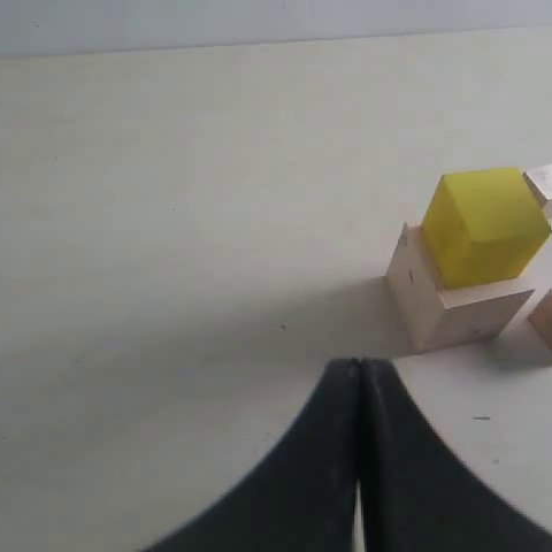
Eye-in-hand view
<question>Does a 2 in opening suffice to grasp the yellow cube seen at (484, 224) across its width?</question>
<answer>no</answer>
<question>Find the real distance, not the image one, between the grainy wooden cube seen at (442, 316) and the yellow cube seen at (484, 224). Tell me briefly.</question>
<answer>Best guess: 3.2 in.</answer>
